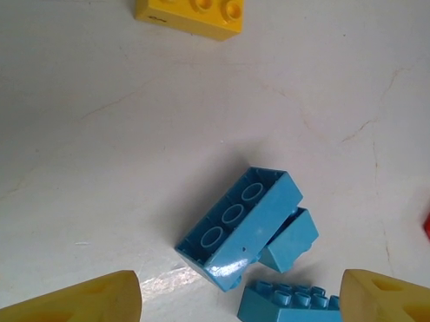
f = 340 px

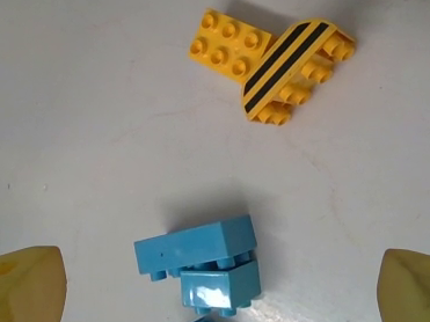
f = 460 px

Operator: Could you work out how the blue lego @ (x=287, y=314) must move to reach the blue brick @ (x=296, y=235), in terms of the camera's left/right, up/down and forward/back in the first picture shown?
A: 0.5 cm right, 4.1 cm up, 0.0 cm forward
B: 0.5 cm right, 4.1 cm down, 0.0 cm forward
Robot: A
